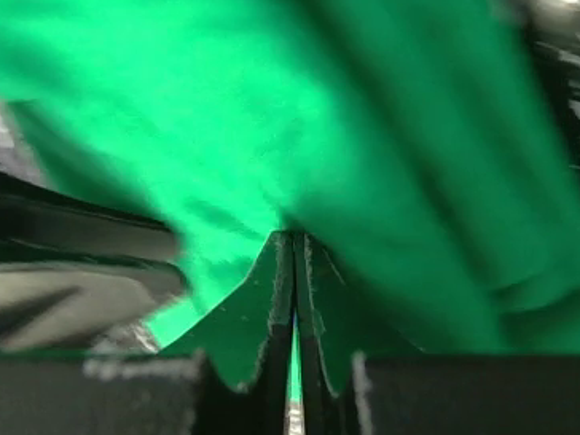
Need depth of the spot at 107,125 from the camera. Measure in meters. ~0.172 m
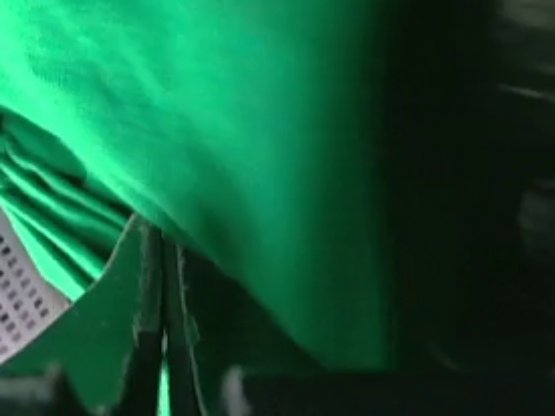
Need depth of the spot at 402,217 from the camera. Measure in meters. ~0.112 m
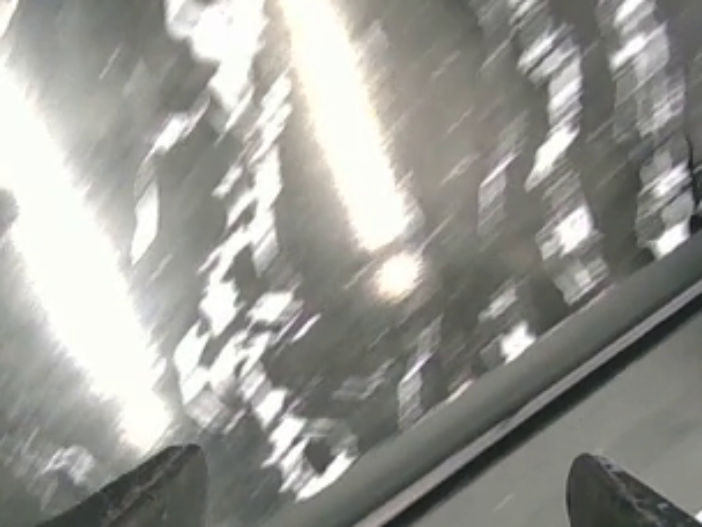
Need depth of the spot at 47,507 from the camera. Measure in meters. ~0.293 m
